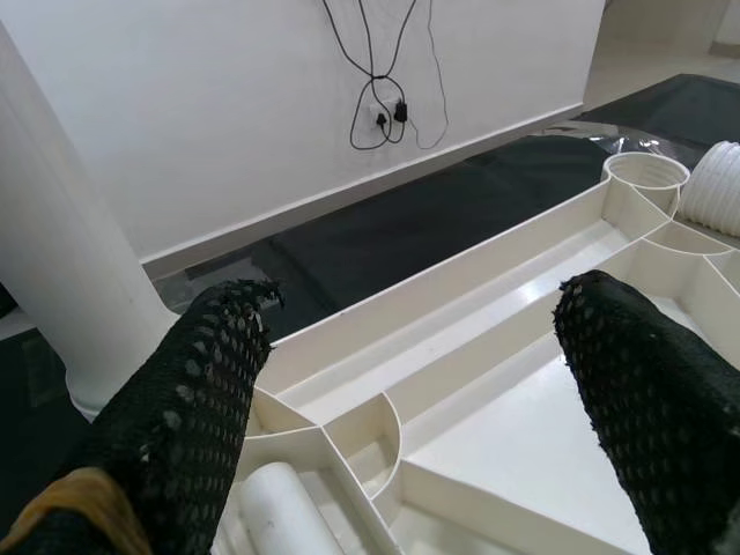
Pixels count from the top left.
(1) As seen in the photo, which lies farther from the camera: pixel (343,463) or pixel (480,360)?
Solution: pixel (480,360)
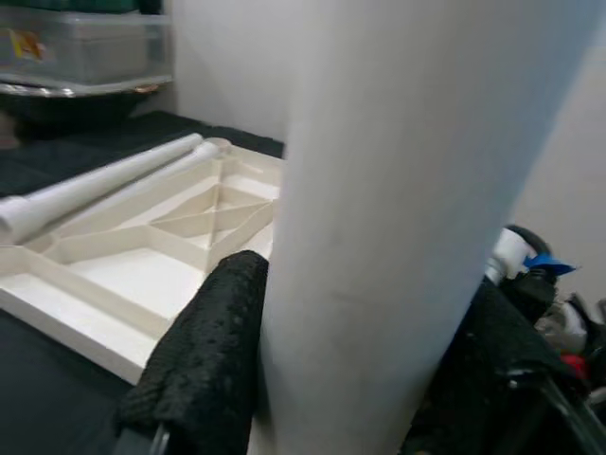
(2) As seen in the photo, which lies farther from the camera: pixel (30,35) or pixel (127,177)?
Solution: pixel (30,35)
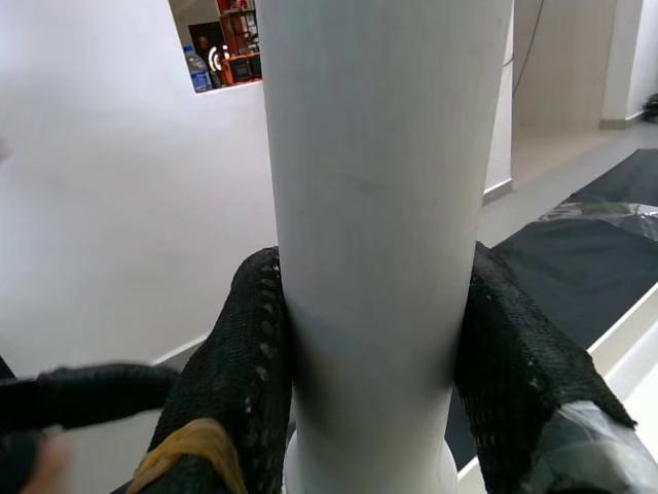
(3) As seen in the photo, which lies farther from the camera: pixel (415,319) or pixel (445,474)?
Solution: pixel (445,474)
